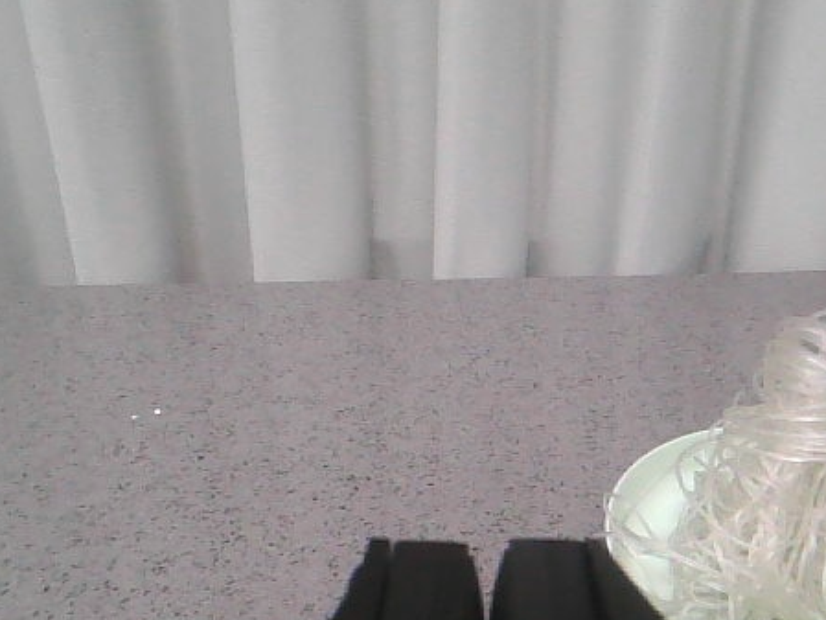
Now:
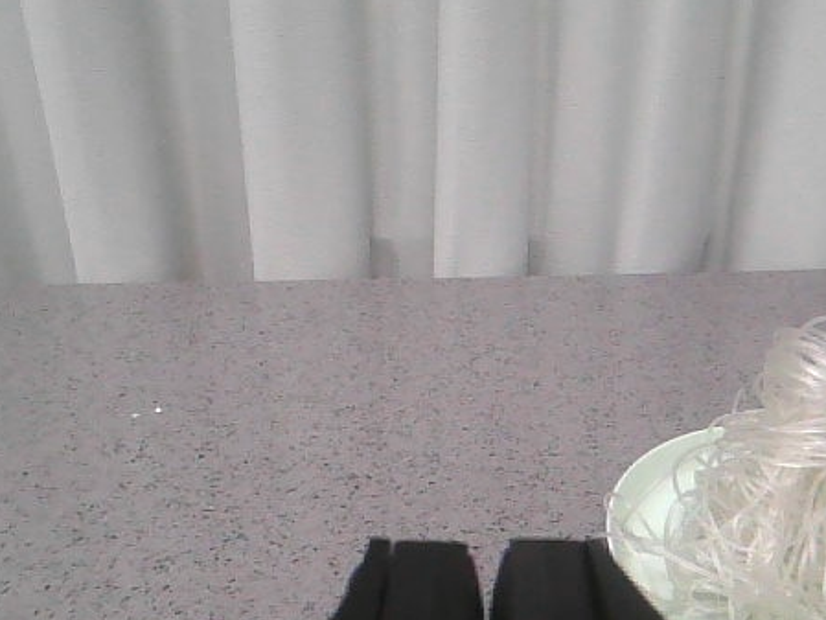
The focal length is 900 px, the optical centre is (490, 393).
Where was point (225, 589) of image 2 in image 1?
[224, 591]
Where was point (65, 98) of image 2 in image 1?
[64, 100]
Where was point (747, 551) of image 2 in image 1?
[749, 547]
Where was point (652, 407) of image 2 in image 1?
[651, 408]
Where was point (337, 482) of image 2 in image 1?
[336, 484]
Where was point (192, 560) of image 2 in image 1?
[191, 561]
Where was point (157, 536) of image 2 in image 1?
[156, 537]
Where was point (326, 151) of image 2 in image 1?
[325, 153]
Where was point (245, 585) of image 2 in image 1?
[244, 587]
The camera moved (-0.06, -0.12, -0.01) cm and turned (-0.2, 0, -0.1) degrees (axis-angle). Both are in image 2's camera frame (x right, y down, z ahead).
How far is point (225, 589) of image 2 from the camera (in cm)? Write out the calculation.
Match in image 1: (224, 591)
Lens distortion: small
With the camera's turn undone = (224, 591) rotated by (0.2, 0, 0.1) degrees = (224, 587)
Disparity in y = 587 - 589 = -2 px, too small to triangulate
Estimated depth ~ 37.2 cm
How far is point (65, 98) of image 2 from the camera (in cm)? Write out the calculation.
Match in image 1: (64, 100)
Lens distortion: small
With the camera's turn undone = (64, 100) rotated by (0.2, 0, 0.1) degrees = (64, 96)
Disparity in y = 96 - 98 = -2 px, too small to triangulate
Estimated depth ~ 57.9 cm
